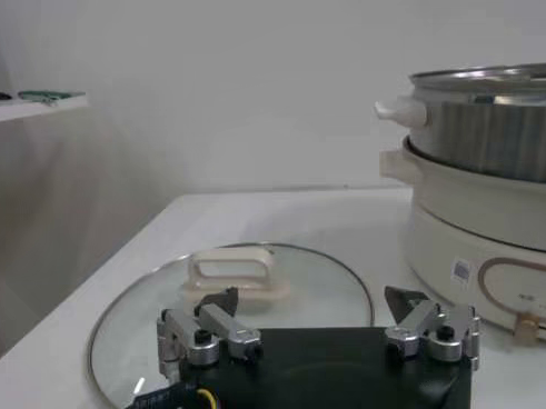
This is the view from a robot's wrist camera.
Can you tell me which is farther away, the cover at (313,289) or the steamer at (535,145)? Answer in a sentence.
Checking the cover at (313,289) against the steamer at (535,145), the farther from the camera turns out to be the cover.
